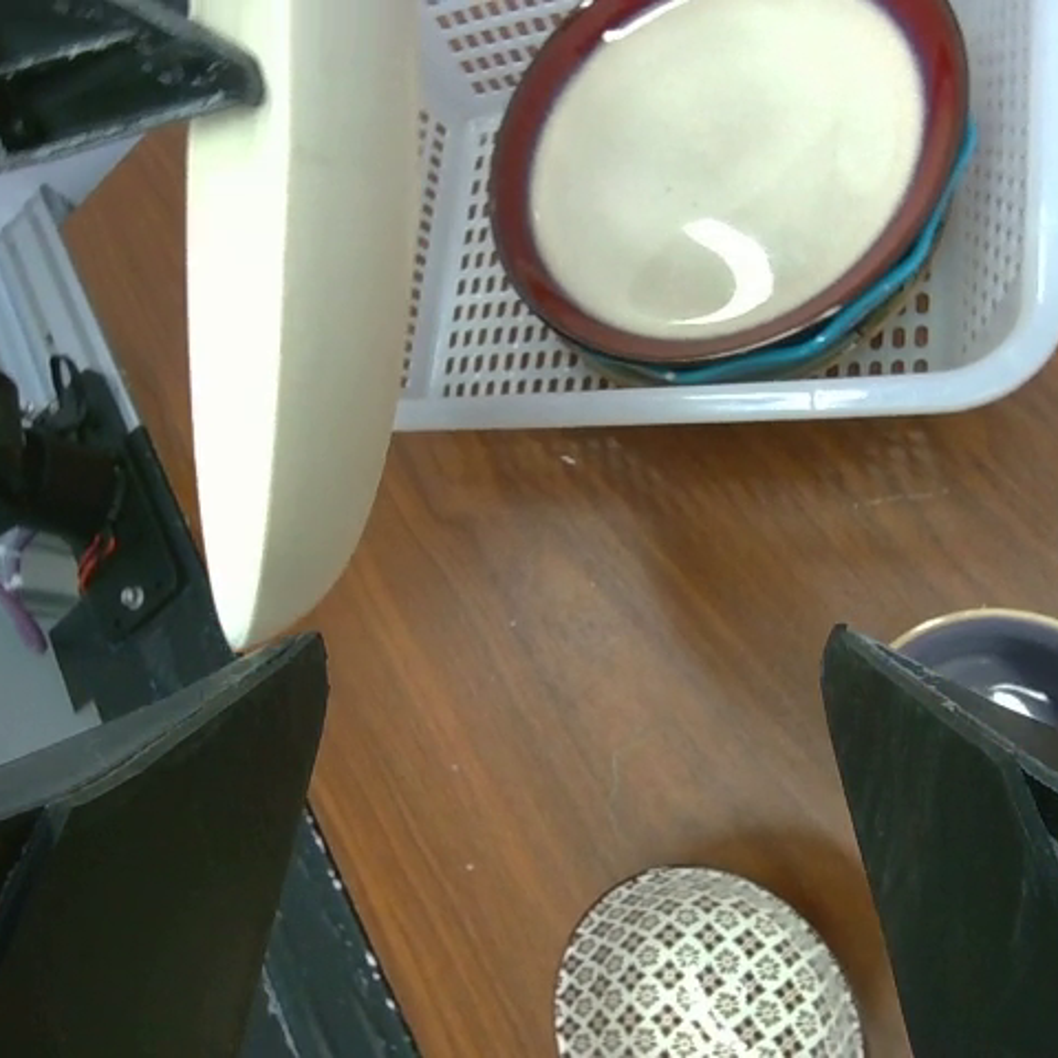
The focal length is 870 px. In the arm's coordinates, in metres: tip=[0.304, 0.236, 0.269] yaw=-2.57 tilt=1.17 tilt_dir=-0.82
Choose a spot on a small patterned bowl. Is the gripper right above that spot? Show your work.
Small patterned bowl: pixel (691, 959)
Where the gripper would land: (806, 722)
Error right in the image ≈ -0.035 m
Error up in the image ≈ -0.087 m
Image right, in the arm's axes = (cos(yaw), sin(yaw)) = (cos(-2.57), sin(-2.57)) = (-0.841, -0.541)
Image up, in the arm's axes = (-sin(yaw), cos(yaw)) = (0.541, -0.841)
Move = error right × image right + error up × image up = -0.035 × (-0.841, -0.541) + (-0.087) × (0.541, -0.841) = (-0.018, 0.092) m
New position = tip + move = (0.304, 0.236) + (-0.018, 0.092) = (0.286, 0.328) m
Distance to move = √((-0.018)² + 0.092²) = 0.094 m
Lined up (within 0.02 m)? 0.094 ≥ 0.02, so no
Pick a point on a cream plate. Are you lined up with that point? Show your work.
Cream plate: pixel (730, 148)
Where the gripper would land: (806, 722)
Error right in the image ≈ -0.004 m
Error up in the image ≈ 0.233 m
Image right, in the arm's axes = (cos(yaw), sin(yaw)) = (cos(-2.57), sin(-2.57)) = (-0.841, -0.541)
Image up, in the arm's axes = (-sin(yaw), cos(yaw)) = (0.541, -0.841)
Move = error right × image right + error up × image up = -0.004 × (-0.841, -0.541) + 0.233 × (0.541, -0.841) = (0.129, -0.194) m
New position = tip + move = (0.304, 0.236) + (0.129, -0.194) = (0.433, 0.042) m
Distance to move = √(0.129² + (-0.194)²) = 0.233 m
Lined up (within 0.02 m)? 0.233 ≥ 0.02, so no
